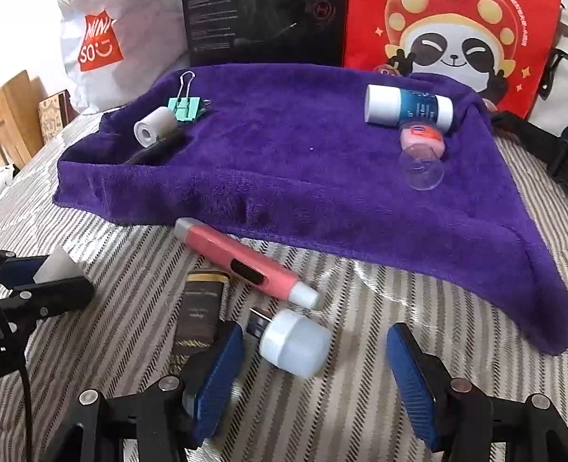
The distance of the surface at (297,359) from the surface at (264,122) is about 21 centimetres.
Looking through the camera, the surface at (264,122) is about 25 centimetres away.
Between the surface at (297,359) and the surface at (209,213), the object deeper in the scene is the surface at (209,213).
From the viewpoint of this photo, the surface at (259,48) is 31 centimetres away.
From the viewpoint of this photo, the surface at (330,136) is 22 centimetres away.
